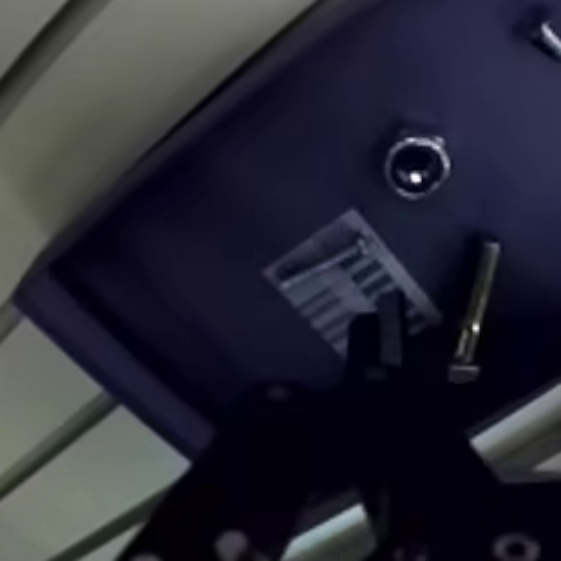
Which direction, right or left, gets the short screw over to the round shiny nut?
left
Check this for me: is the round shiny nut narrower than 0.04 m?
yes
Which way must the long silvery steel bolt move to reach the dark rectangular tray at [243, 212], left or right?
left
